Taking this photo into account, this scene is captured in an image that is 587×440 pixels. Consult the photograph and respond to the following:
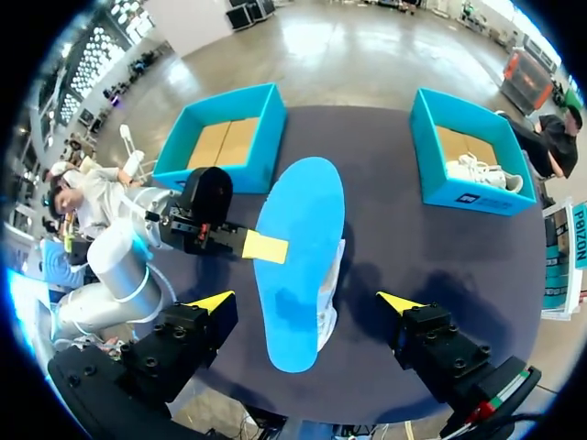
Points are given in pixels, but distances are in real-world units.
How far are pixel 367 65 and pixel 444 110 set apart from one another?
2064mm

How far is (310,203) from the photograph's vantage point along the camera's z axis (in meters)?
0.193

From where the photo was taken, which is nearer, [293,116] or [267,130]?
[267,130]

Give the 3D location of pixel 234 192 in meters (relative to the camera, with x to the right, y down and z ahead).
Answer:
(-0.210, -0.095, 0.530)

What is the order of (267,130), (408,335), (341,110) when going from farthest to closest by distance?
1. (341,110)
2. (267,130)
3. (408,335)

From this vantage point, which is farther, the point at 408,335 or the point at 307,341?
the point at 307,341

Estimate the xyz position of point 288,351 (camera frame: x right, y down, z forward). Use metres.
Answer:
(-0.021, 0.148, 0.192)

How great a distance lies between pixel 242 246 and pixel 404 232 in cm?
38.7

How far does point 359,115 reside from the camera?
52.5 centimetres

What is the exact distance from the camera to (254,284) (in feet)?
1.498

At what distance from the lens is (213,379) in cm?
40.5

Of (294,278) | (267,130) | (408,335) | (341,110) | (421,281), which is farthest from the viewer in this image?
(341,110)

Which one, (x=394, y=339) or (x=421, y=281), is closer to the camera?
(x=394, y=339)

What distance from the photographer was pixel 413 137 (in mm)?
471

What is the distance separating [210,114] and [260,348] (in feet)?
2.550

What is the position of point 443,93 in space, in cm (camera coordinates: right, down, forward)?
(38.3, -36.9, 34.1)

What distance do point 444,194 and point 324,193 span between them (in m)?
0.338

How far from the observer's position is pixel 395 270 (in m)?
0.406

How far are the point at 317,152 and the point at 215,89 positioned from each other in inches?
104.30

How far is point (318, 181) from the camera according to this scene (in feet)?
0.653

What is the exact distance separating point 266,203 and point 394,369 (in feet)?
1.581

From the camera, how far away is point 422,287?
0.383 meters

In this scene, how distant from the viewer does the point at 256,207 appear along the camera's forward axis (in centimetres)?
50.5
